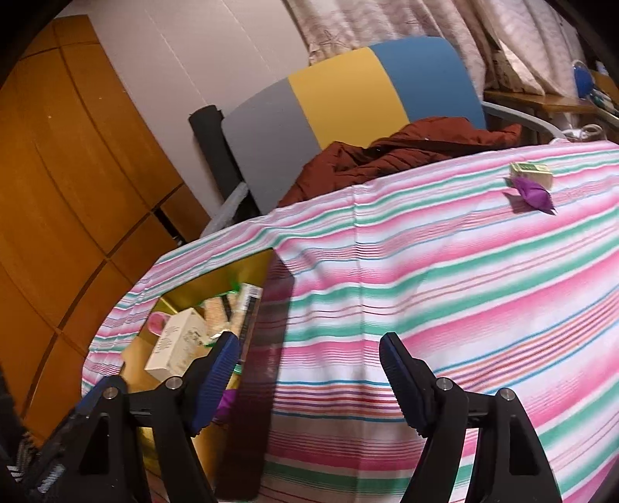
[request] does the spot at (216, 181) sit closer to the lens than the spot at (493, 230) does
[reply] No
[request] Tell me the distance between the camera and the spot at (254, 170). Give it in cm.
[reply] 98.0 cm
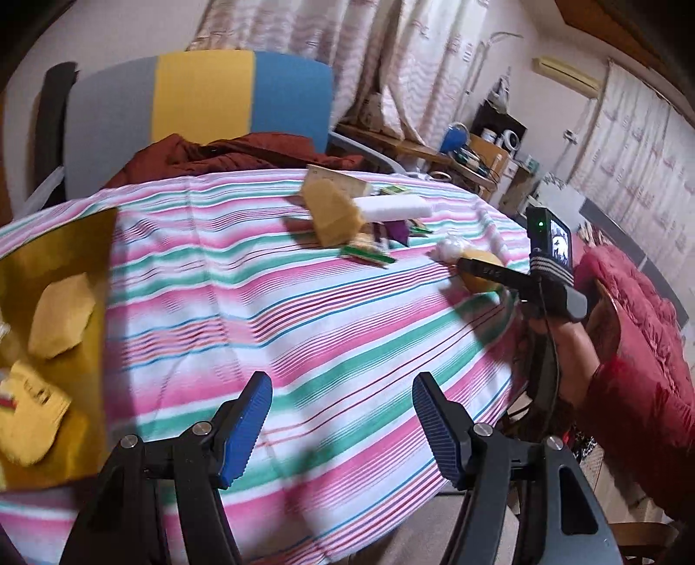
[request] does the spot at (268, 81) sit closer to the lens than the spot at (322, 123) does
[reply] Yes
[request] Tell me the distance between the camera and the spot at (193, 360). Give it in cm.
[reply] 17.1 cm
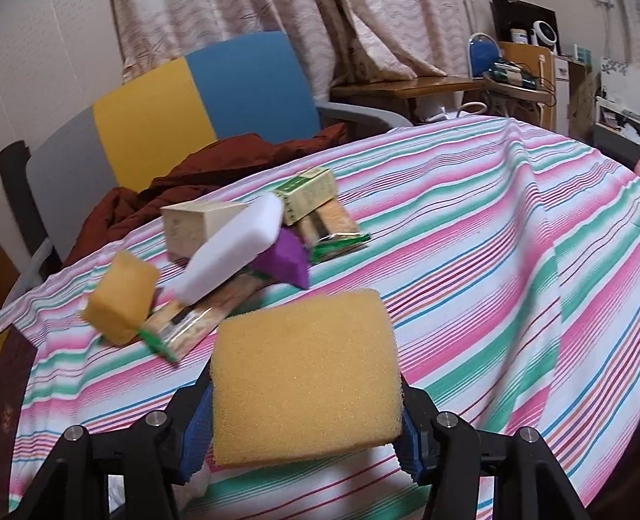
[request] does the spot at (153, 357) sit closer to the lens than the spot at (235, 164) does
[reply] Yes
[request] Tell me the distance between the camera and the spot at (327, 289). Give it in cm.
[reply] 23.5 cm
